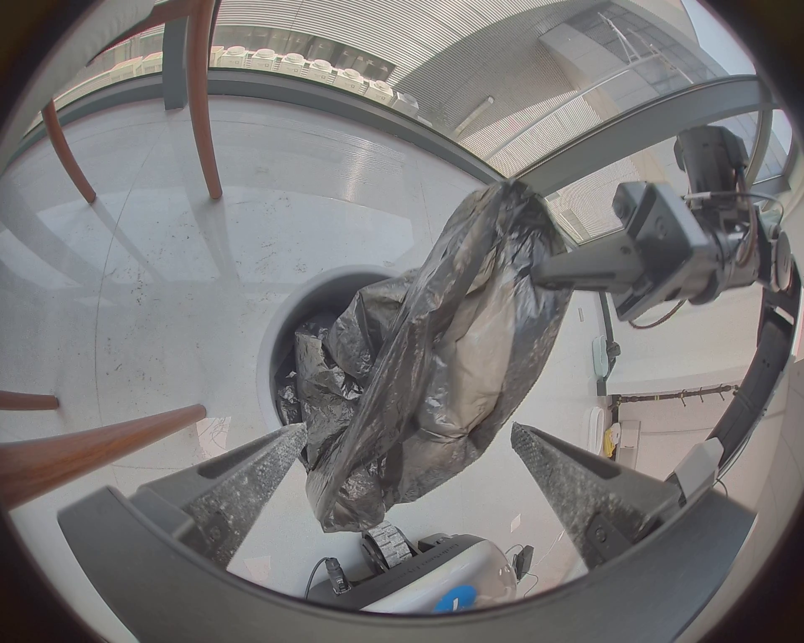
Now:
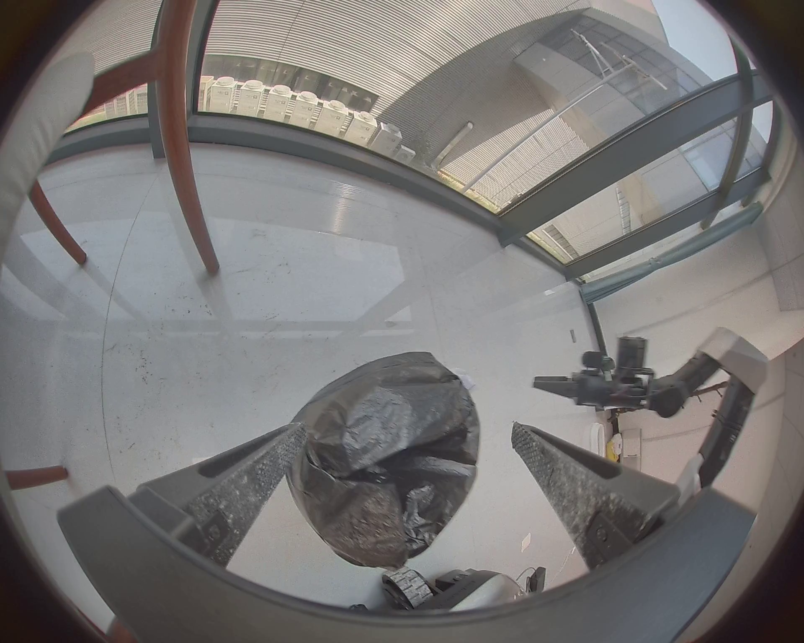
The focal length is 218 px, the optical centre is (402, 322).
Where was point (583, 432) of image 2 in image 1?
[583, 415]
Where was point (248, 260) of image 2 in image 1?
[250, 195]
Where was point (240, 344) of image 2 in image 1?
[235, 270]
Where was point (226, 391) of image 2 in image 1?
[216, 313]
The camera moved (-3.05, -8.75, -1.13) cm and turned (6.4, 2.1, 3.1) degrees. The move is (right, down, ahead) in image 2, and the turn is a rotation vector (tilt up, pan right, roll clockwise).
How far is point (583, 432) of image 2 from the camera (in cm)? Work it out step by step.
Match in image 1: (583, 415)
Lens distortion: too large to triangulate
Depth by eye ≈ 125.3 cm
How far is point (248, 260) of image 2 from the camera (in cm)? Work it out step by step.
Match in image 1: (250, 195)
Lens distortion: too large to triangulate
Depth by eye ≈ 42.1 cm
